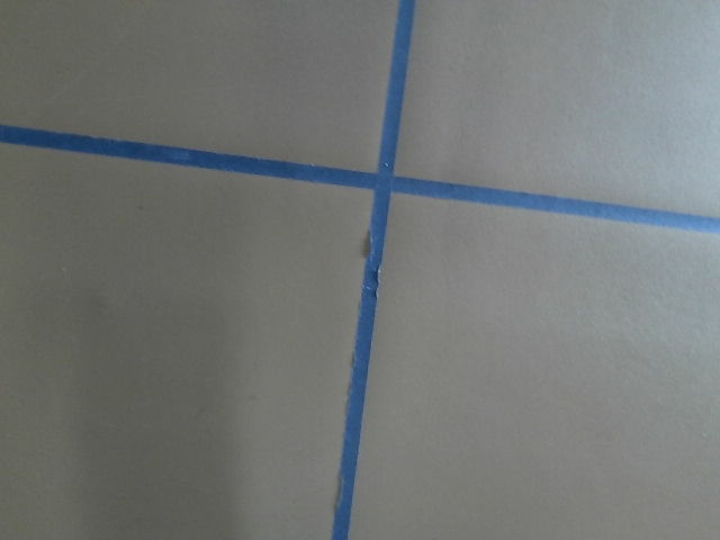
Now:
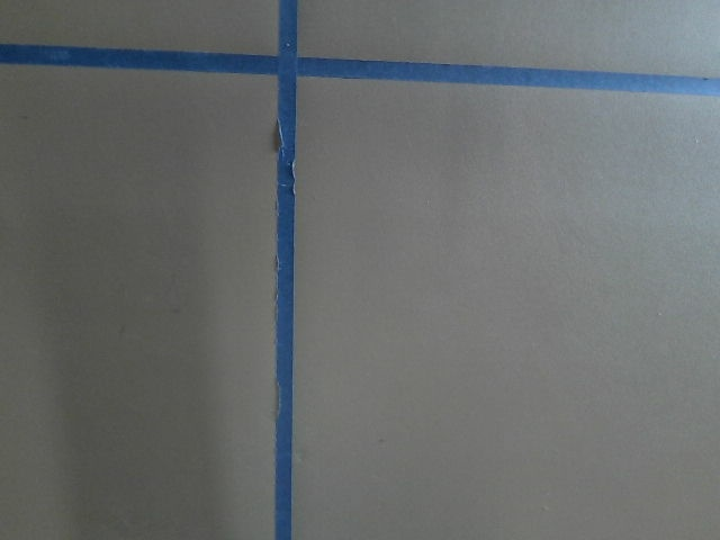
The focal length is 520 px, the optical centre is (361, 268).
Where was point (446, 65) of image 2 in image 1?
[524, 193]
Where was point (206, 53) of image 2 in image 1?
[313, 165]
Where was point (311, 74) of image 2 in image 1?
[404, 192]
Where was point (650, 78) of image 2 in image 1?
[705, 219]
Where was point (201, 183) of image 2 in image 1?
[294, 281]
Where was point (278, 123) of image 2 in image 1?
[370, 232]
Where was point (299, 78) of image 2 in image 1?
[393, 194]
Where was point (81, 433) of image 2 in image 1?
[147, 511]
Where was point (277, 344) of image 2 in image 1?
[345, 437]
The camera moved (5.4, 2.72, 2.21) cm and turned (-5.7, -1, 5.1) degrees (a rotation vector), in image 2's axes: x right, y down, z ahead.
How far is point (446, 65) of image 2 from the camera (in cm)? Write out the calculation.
Match in image 1: (524, 193)
Lens distortion: small
Corrected for the turn = (524, 193) rotated by (5.7, 1, -5.1) degrees = (528, 124)
Disparity in x = 528 − 446 = 82 px
Pixels from centre = 528 − 361 = 167 px
Depth = (focal length × move right − pixels from centre × move ahead) / disparity = (520 × 5.4 − 167 × 2.21) / 82 = (2808 − 369.07) / 82 = 2438.93 / 82 = 29.7 cm
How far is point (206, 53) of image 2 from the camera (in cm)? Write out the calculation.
Match in image 1: (313, 165)
Lens distortion: small
Corrected for the turn = (313, 165) rotated by (5.7, 1, -5.1) degrees = (310, 115)
Disparity in x = 310 − 206 = 104 px
Pixels from centre = 310 − 361 = -51 px
Depth = (focal length × move right − pixels from centre × move ahead) / disparity = (520 × 5.4 − (-51) × 2.21) / 104 = (2808 − (-112.71)) / 104 = 2920.71 / 104 = 28.1 cm
